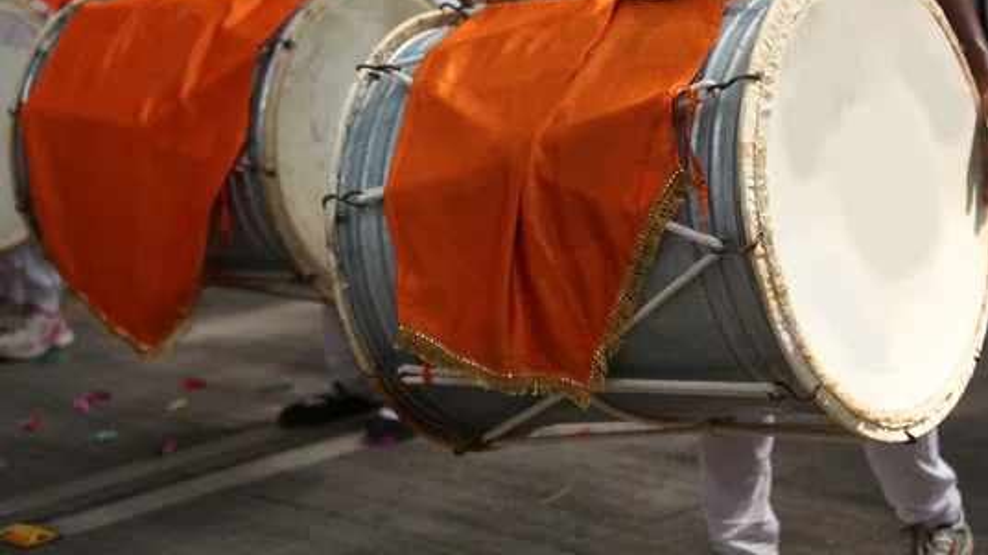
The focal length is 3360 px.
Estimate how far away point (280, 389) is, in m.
9.08
